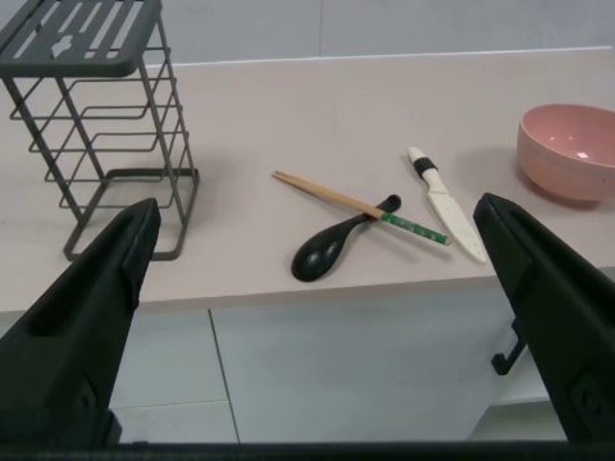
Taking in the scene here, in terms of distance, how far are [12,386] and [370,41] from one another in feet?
2.935

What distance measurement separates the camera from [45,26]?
33.6 centimetres

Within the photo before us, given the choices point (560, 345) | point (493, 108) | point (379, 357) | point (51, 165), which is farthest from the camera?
point (493, 108)

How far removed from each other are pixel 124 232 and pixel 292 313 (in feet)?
1.081

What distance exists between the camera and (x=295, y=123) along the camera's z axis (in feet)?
2.112

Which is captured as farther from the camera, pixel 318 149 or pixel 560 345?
pixel 318 149

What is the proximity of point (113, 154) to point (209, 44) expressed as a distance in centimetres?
36.0

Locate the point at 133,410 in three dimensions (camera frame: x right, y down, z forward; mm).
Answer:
(-232, 240, 546)

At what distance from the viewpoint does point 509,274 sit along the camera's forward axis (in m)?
0.113

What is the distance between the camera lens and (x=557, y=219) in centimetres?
47.7

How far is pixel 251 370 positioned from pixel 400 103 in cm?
48.3

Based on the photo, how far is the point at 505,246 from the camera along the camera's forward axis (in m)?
0.115

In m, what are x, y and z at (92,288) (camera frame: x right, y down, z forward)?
(-0.047, 0.013, 0.090)

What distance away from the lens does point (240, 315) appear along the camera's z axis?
42.0cm

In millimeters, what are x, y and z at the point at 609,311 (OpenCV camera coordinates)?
(62, 17, 88)

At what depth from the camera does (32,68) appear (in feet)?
0.992

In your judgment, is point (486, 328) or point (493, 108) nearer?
point (486, 328)

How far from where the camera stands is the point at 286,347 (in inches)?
18.47

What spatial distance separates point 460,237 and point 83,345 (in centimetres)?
41.6

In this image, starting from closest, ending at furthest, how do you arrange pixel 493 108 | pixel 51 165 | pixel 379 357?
pixel 51 165 → pixel 379 357 → pixel 493 108

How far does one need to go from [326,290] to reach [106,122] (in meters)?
0.470

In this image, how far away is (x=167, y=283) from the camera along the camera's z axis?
1.298 feet
